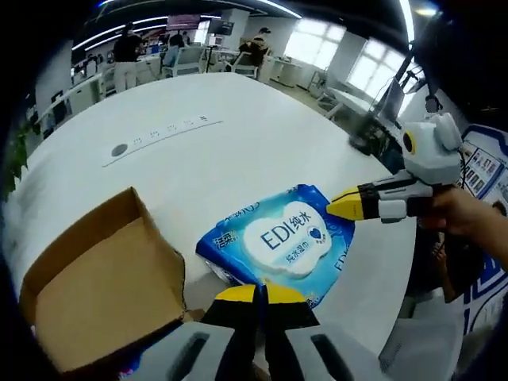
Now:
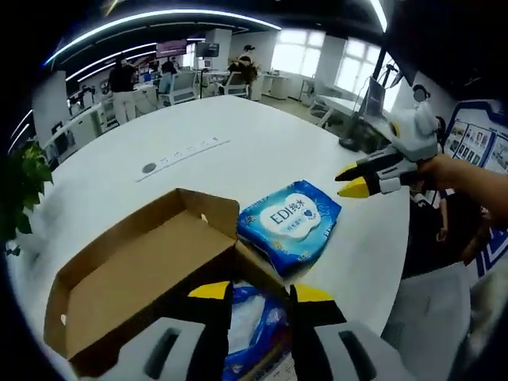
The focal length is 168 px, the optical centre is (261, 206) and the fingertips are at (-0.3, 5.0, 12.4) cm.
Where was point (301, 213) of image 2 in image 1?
[306, 232]
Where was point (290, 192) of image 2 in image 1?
[291, 199]
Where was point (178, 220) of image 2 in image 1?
[132, 231]
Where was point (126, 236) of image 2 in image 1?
[78, 244]
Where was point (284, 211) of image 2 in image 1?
[282, 228]
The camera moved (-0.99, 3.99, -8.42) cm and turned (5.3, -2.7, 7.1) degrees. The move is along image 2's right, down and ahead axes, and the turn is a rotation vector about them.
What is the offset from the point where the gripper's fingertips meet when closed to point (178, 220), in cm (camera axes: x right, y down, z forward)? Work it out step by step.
Match in image 1: (132, 231)
Lens distortion: too large to triangulate
Depth ≈ 23.2 cm
Right of the camera ≈ -12.6 cm
Down from the camera ≈ 2.0 cm
Offset = (right, down, depth) − fingertips = (-12.6, 2.0, 23.2) − (-0.3, 5.0, 12.4) = (-12.3, -3.0, 10.8) cm
Would closing now pinch that exact spot? no
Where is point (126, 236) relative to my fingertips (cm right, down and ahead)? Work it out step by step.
Match in image 1: (78, 244)
Lens distortion: too large to triangulate
Depth ≈ 19.4 cm
Right of the camera ≈ -21.0 cm
Down from the camera ≈ 4.5 cm
Offset = (right, down, depth) − fingertips = (-21.0, 4.5, 19.4) − (-0.3, 5.0, 12.4) = (-20.7, -0.5, 7.0) cm
Would closing now pinch that exact spot? no
